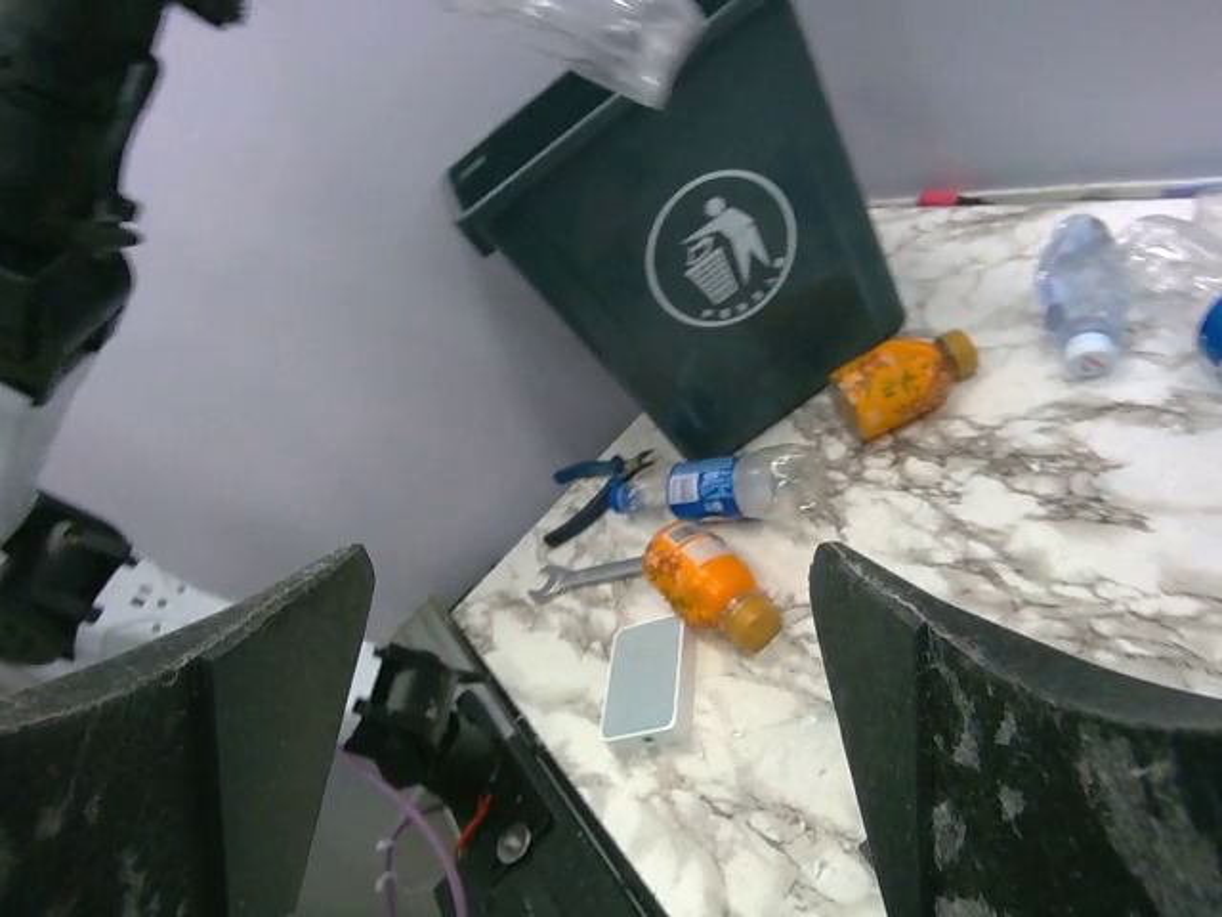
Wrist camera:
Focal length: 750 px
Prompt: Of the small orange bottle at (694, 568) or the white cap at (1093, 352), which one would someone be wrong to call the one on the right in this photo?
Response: the small orange bottle

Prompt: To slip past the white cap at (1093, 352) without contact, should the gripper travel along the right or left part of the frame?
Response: left

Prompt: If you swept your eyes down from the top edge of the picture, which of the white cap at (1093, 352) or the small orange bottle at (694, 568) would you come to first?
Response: the white cap

